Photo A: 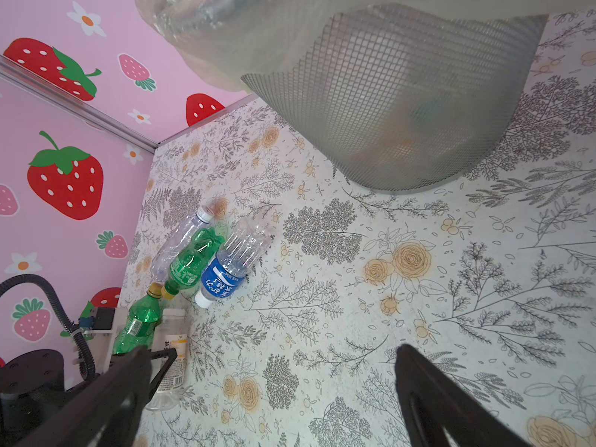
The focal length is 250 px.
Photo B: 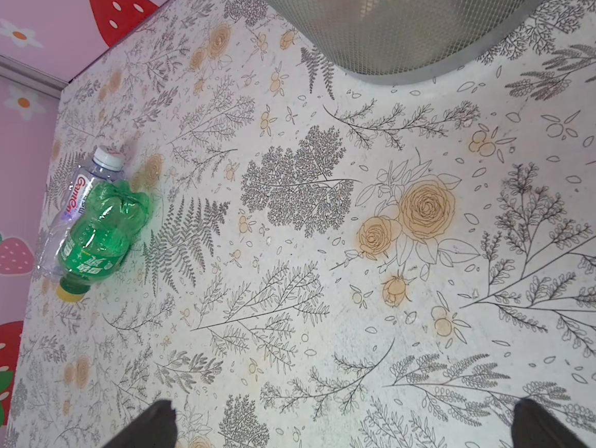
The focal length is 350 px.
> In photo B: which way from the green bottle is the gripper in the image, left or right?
right
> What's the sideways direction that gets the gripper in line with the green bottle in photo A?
left
